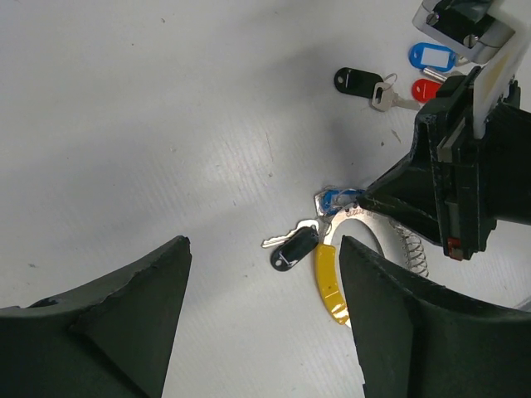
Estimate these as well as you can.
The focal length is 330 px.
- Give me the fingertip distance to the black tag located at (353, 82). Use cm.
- 19.9 cm.
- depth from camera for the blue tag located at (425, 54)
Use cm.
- 29.9 cm.
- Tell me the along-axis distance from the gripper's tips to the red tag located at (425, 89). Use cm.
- 19.5 cm.
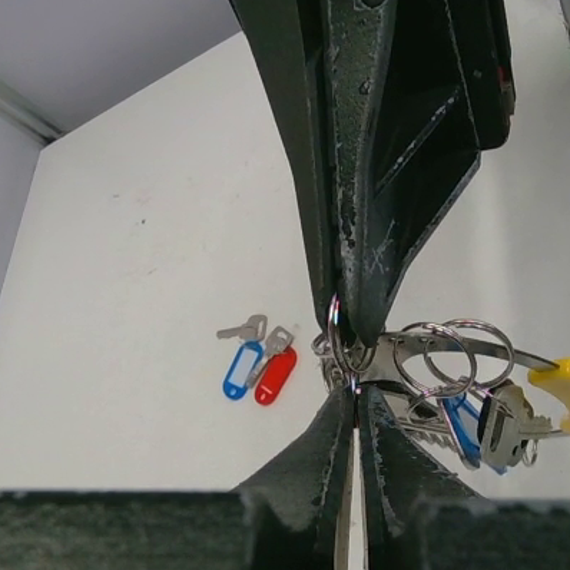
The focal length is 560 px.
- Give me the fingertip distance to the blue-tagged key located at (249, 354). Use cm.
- 30.9 cm.
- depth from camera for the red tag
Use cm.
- 42.5 cm.
